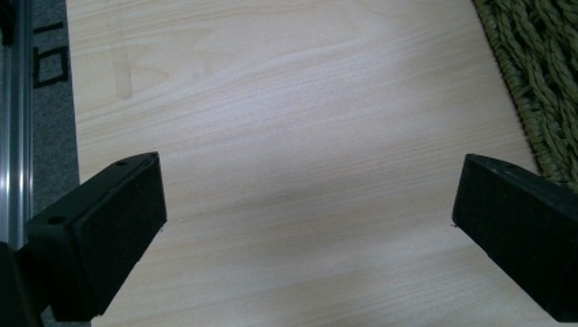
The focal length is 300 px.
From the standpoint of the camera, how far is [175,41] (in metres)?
0.180

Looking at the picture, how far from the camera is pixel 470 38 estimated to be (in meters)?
0.167

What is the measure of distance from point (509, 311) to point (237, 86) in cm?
18.0

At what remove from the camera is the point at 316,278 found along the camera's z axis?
0.490 ft

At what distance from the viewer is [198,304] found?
15.1 centimetres

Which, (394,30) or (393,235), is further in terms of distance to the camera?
(394,30)

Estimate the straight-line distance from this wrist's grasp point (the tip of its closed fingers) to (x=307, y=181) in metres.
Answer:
0.048

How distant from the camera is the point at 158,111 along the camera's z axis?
0.172 meters

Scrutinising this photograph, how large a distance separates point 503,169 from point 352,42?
12.0 centimetres

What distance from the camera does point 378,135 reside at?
16.1cm

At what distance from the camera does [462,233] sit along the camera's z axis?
14.8 centimetres

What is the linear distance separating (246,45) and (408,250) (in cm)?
14.5

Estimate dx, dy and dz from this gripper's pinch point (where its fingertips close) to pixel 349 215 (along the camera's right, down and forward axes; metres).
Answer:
(0.022, 0.025, 0.042)

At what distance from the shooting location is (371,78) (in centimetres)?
16.7

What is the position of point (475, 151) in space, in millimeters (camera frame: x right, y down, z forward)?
(98, -6, 155)

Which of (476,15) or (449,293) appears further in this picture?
(476,15)

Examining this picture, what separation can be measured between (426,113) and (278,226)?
100 mm

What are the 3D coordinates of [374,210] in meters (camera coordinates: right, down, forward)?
(0.044, 0.024, 0.153)

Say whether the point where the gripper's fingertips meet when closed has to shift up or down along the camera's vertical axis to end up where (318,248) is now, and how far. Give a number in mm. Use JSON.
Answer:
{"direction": "down", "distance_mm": 42}

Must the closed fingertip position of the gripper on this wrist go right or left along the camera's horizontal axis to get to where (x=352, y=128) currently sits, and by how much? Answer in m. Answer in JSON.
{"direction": "right", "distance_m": 0.025}

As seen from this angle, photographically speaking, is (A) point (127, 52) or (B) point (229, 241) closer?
(B) point (229, 241)

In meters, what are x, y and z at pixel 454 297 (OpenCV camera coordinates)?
(0.081, 0.066, 0.143)

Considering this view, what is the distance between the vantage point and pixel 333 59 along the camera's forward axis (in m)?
0.170

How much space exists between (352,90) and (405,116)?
3.2cm

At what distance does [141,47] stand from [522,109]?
8.59 inches
